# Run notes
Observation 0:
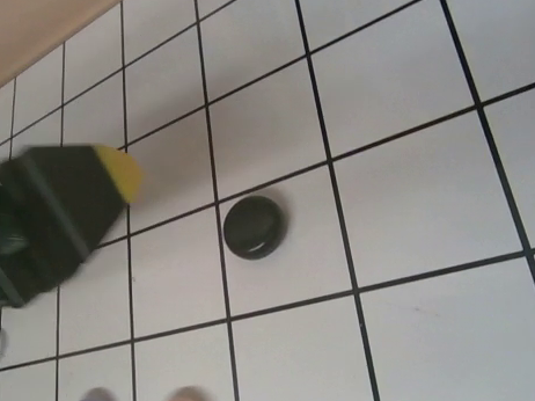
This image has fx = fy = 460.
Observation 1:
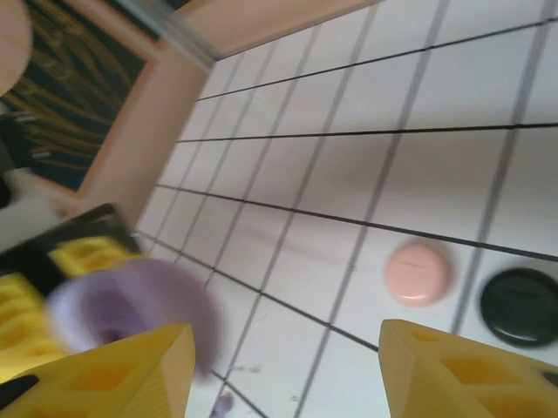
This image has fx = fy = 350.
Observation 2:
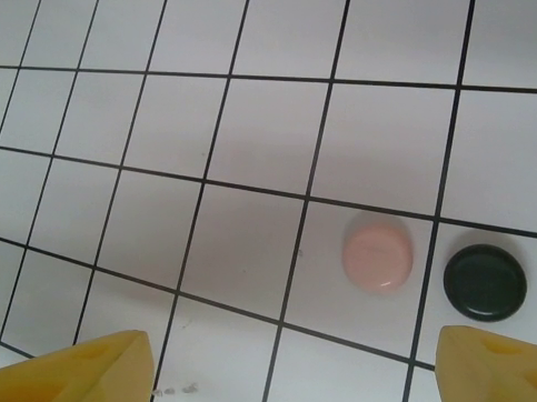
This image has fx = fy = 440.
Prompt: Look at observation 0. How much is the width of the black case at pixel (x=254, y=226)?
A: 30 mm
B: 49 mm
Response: B

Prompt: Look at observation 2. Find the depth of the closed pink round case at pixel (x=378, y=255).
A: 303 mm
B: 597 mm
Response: A

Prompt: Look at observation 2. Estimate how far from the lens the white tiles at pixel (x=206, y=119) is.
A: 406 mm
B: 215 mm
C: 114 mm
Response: A

